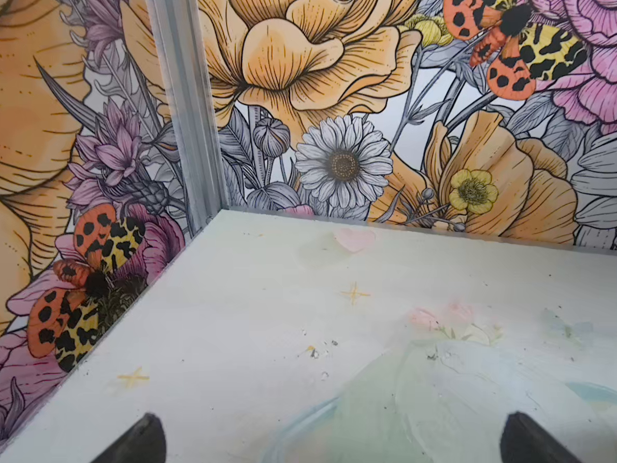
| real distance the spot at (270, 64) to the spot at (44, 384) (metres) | 0.376 |
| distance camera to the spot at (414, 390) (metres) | 0.255 |
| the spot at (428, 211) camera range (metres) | 0.461 |
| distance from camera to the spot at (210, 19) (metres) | 0.421 |
